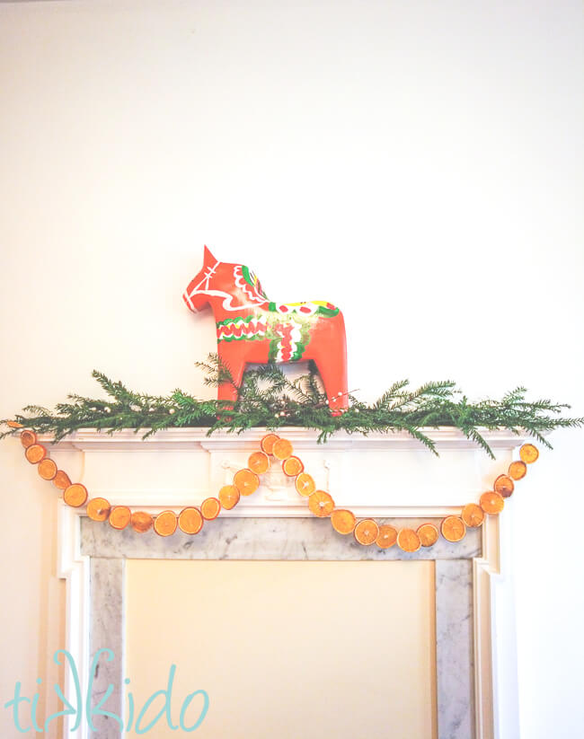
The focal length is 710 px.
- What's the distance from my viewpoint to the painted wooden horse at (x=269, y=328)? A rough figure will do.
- about 2.0 metres
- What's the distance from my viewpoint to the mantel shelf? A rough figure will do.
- about 1.9 metres
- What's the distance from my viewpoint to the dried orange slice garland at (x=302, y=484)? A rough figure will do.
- about 1.9 metres
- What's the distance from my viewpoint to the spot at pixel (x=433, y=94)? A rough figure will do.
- about 2.1 metres
